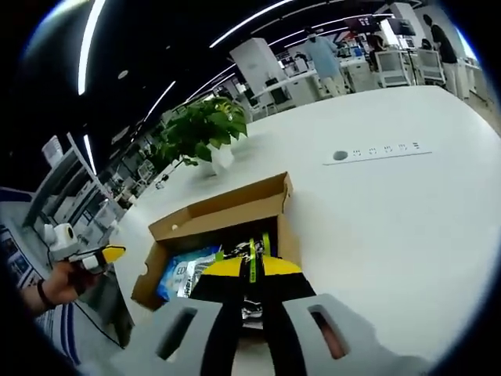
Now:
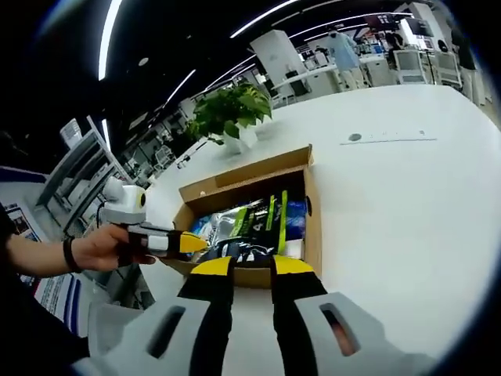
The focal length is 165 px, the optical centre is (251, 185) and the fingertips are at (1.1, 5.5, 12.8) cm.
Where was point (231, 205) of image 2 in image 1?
[205, 245]
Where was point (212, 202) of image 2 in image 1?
[185, 240]
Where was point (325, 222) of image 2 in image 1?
[307, 263]
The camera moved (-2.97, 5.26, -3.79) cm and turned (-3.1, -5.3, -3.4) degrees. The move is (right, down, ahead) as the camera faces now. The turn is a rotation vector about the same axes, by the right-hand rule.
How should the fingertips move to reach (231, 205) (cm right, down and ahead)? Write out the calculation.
In image 1: (205, 245)
Lens distortion: too large to triangulate
Depth ≈ 33.4 cm
Right of the camera ≈ -4.1 cm
Down from the camera ≈ 4.2 cm
Offset = (right, down, depth) - fingertips = (-4.1, 4.2, 33.4) - (1.1, 5.5, 12.8) = (-5.2, -1.3, 20.6) cm
Between the fingers? no
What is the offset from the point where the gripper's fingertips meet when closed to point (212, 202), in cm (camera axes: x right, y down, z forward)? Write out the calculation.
In image 1: (185, 240)
Lens distortion: too large to triangulate
Depth ≈ 34.5 cm
Right of the camera ≈ -8.3 cm
Down from the camera ≈ 3.7 cm
Offset = (right, down, depth) - fingertips = (-8.3, 3.7, 34.5) - (1.1, 5.5, 12.8) = (-9.4, -1.8, 21.7) cm
Between the fingers? no
